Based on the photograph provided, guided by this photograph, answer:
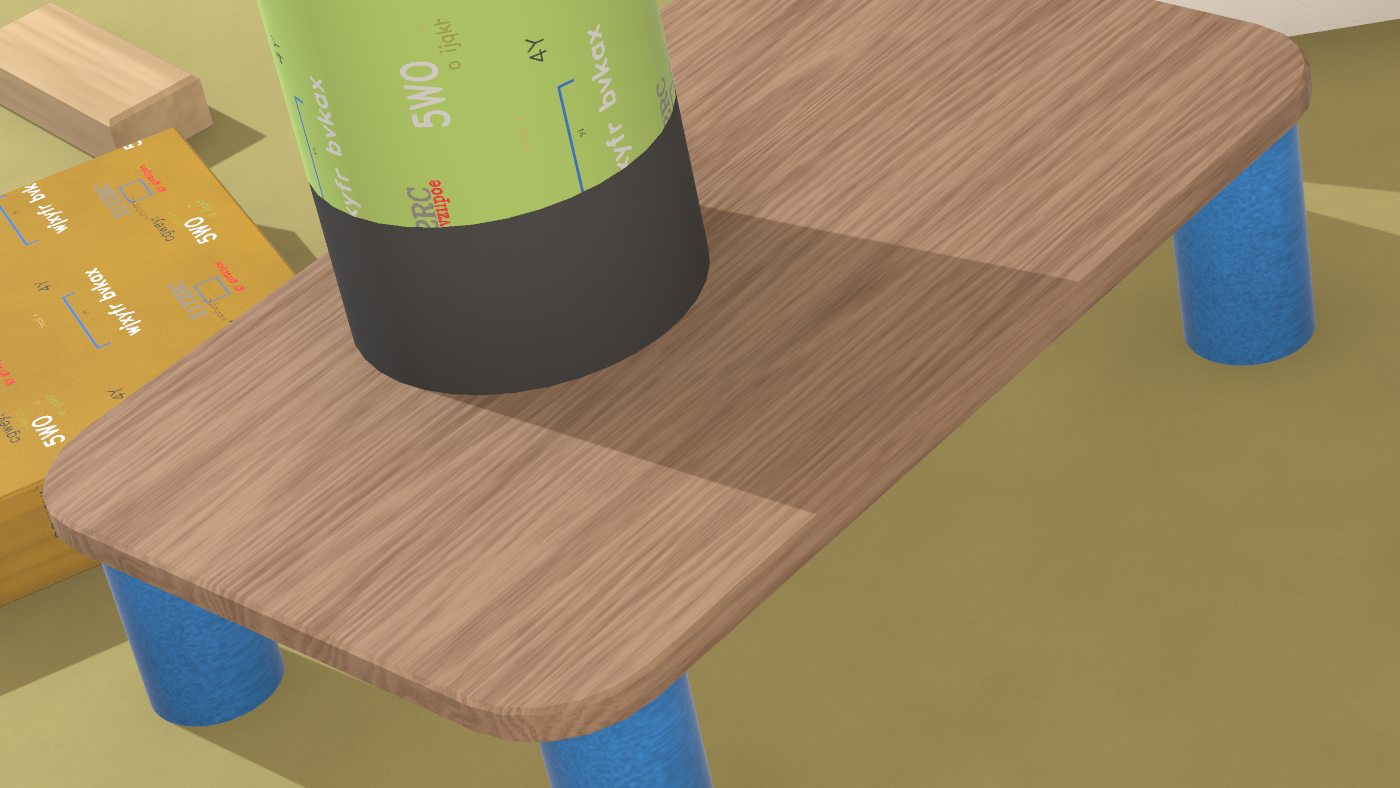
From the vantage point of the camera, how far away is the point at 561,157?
2.162 ft

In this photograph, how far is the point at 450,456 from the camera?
671 mm

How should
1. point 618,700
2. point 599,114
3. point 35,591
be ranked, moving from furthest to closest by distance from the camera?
point 35,591 → point 599,114 → point 618,700

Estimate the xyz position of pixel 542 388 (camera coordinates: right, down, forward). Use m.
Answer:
(-0.031, -0.001, 0.685)

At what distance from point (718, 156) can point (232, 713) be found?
15.7 centimetres

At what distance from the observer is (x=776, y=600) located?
0.72m

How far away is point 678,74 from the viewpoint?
30.62 inches

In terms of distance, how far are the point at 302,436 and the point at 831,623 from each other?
0.12m

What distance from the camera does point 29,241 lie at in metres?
0.84

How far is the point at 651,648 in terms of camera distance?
612mm

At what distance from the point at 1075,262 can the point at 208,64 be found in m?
0.35

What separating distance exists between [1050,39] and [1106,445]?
9.2cm

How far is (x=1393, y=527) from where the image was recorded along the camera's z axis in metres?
0.70

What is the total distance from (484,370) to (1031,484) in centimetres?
12.7

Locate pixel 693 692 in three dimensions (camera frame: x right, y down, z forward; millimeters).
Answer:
(-1, 60, 699)

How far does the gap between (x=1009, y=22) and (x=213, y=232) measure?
0.654 feet

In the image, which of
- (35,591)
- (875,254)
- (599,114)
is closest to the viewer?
(599,114)

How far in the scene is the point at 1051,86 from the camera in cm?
74.5

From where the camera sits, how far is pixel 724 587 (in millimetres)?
622

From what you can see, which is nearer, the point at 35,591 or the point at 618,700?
the point at 618,700

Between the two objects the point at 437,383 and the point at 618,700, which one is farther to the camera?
the point at 437,383

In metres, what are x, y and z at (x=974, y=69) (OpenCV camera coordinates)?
(0.060, -0.071, 0.757)
